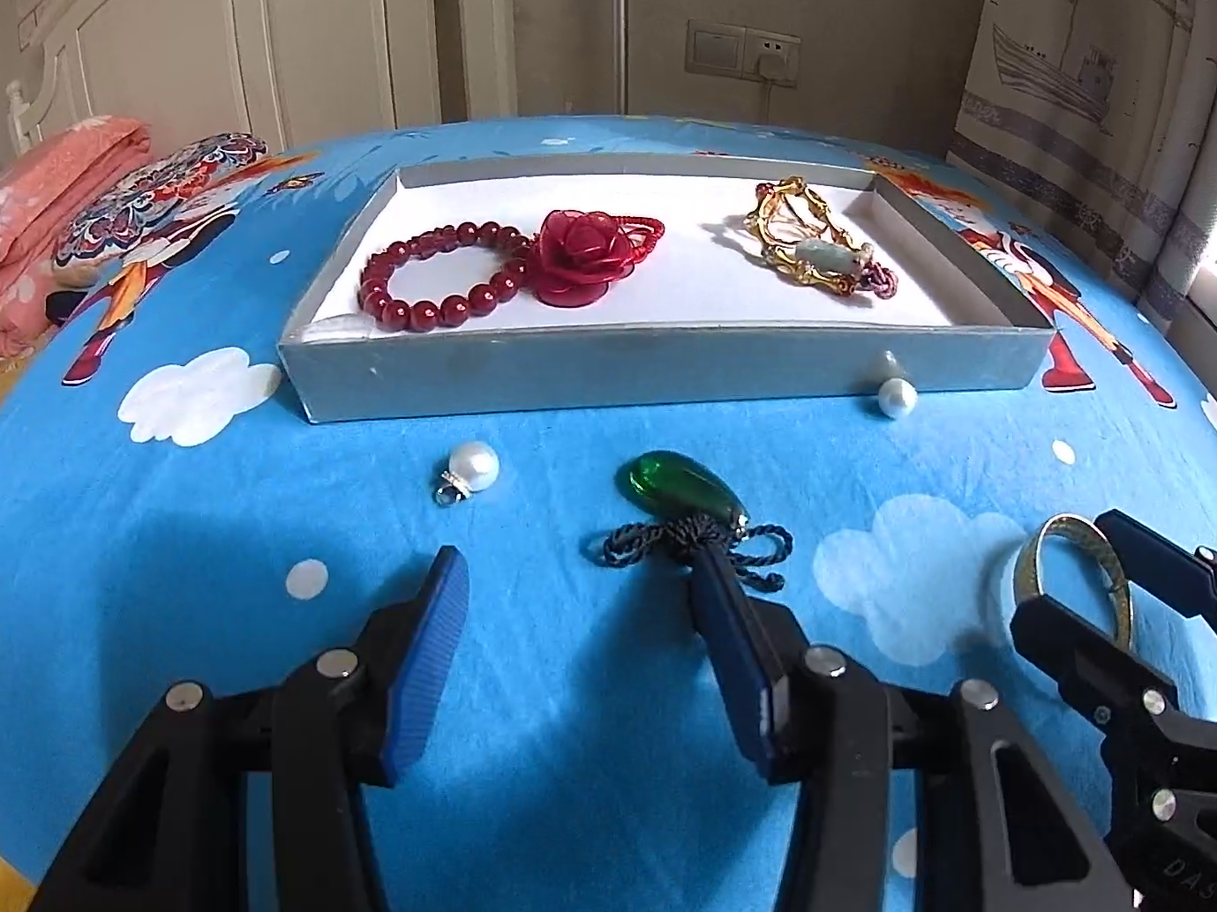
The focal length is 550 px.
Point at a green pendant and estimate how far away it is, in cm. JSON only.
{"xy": [668, 483], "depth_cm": 14.3}
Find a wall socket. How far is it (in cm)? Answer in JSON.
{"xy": [717, 49], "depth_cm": 65.9}
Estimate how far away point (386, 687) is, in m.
0.069
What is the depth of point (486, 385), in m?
0.160
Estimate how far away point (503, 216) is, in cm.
26.4
